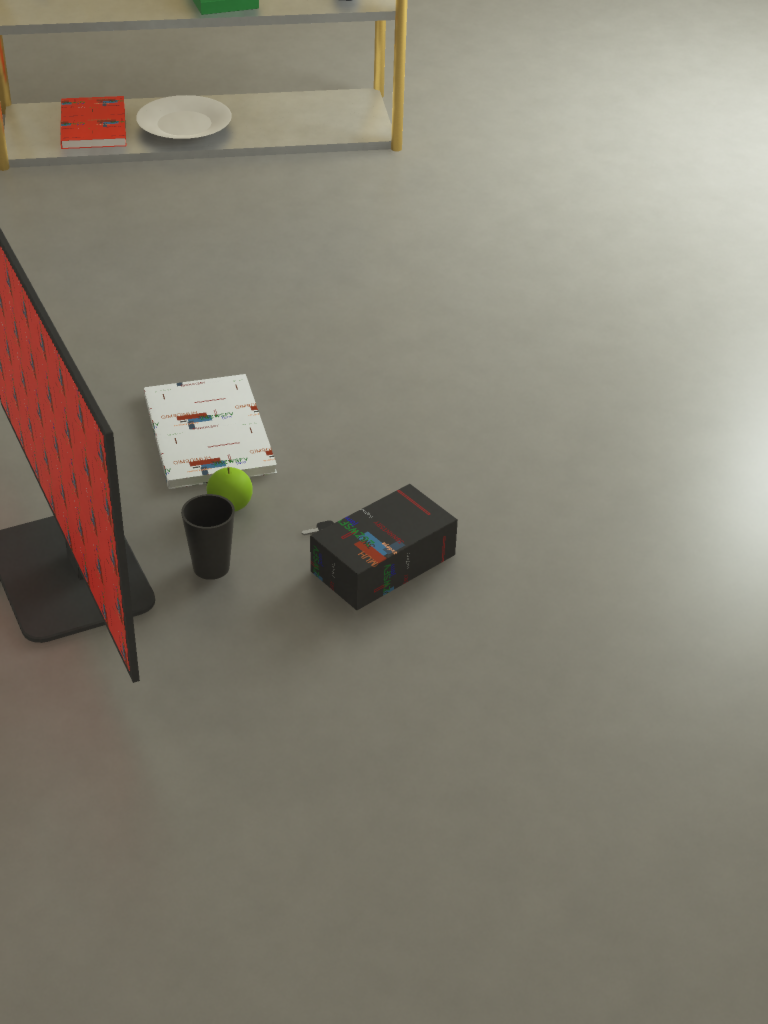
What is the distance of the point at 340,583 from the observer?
199.3cm

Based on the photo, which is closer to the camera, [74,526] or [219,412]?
[74,526]

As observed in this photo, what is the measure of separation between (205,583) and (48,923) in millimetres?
530

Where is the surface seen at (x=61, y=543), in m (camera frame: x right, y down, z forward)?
(-0.421, 0.041, 2.058)

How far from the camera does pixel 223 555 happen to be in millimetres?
2004

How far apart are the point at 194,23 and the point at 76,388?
1307mm

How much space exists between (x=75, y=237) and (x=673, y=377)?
1030 millimetres

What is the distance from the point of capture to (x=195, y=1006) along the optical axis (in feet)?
5.106

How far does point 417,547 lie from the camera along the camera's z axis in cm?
200.6

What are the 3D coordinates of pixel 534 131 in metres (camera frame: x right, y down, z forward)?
(0.286, -0.724, 3.003)

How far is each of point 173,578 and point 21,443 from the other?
0.920 ft

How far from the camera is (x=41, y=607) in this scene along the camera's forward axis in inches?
77.39

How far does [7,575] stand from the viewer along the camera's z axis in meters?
2.009

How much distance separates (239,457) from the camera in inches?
86.44

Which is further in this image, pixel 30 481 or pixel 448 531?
pixel 30 481

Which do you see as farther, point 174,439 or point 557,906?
point 174,439

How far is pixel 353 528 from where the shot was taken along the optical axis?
79.33 inches

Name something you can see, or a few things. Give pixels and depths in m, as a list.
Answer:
- book [208, 429]: 2.242 m
- cup [209, 534]: 1.966 m
